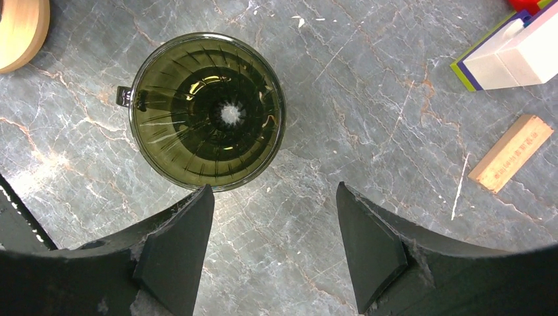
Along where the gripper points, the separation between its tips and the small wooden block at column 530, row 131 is 9.8 centimetres.
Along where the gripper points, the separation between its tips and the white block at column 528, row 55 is 8.7 centimetres.
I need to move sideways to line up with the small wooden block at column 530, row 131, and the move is 22.9 centimetres right.
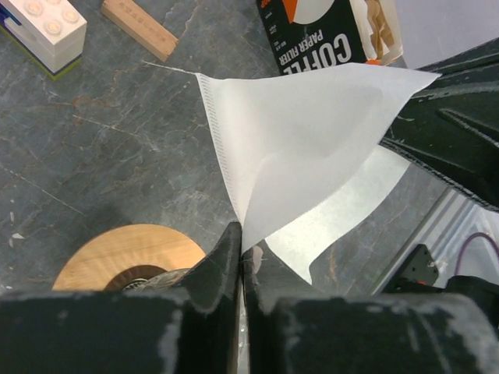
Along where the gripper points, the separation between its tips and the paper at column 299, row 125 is 2.9 centimetres.
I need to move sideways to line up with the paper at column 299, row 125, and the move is 2.4 centimetres right.
